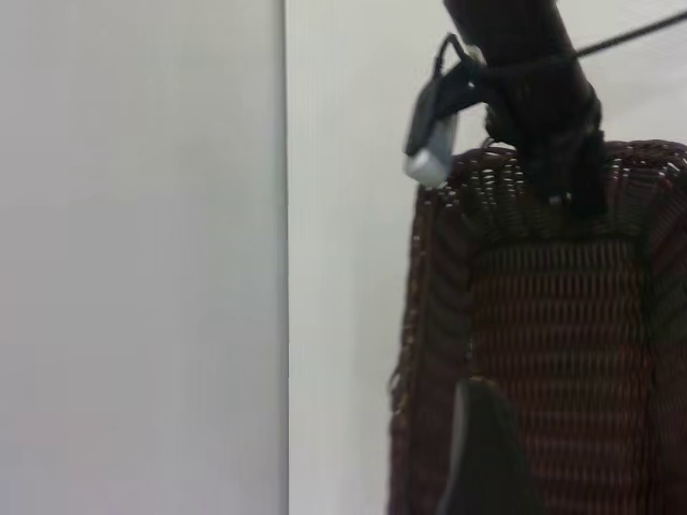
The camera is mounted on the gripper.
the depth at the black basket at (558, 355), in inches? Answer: Its depth is about 24.1 in.
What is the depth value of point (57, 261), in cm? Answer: Estimated at 58.9 cm.
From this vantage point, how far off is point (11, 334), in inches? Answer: 21.3 in from the camera.
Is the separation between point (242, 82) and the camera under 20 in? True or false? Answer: false
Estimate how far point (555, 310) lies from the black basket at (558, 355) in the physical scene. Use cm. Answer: Looks like 4.3 cm.
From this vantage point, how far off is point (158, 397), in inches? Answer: The camera is 26.7 in from point (158, 397).
